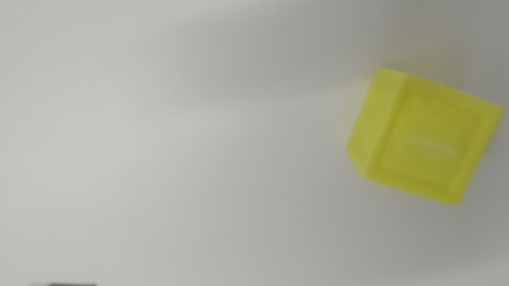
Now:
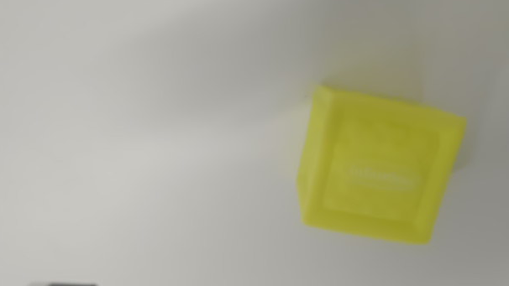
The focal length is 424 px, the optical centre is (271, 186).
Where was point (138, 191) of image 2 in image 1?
[210, 141]
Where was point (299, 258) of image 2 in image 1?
[336, 215]
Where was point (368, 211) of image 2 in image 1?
[415, 173]
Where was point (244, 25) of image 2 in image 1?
[325, 11]
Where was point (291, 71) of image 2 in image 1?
[356, 54]
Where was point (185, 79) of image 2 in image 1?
[267, 49]
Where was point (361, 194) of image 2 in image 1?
[412, 158]
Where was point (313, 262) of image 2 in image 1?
[347, 219]
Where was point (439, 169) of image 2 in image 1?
[477, 144]
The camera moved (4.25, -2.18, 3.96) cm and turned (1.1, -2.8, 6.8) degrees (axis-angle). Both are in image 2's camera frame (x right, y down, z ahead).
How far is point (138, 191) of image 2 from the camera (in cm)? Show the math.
Same point in image 1: (210, 141)
Lens distortion: small
Corrected for the turn = (210, 141) rotated by (-1.1, 2.8, -6.8) degrees = (227, 156)
Disparity in x = 227 − 138 = 89 px
Pixels from centre = 227 − 271 = -44 px
Depth = (focal length × move right − pixels from centre × move ahead) / disparity = (424 × 4.25 − (-44) × 3.96) / 89 = (1802 − (-174.24)) / 89 = 1976.24 / 89 = 22.2 cm
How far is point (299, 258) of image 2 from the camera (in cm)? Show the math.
Same point in image 1: (336, 215)
Lens distortion: small
Corrected for the turn = (336, 215) rotated by (-1.1, 2.8, -6.8) degrees = (361, 214)
Disparity in x = 361 − 299 = 62 px
Pixels from centre = 361 − 271 = 90 px
Depth = (focal length × move right − pixels from centre × move ahead) / disparity = (424 × 4.25 − 90 × 3.96) / 62 = (1802 − 356.4) / 62 = 1445.6 / 62 = 23.3 cm
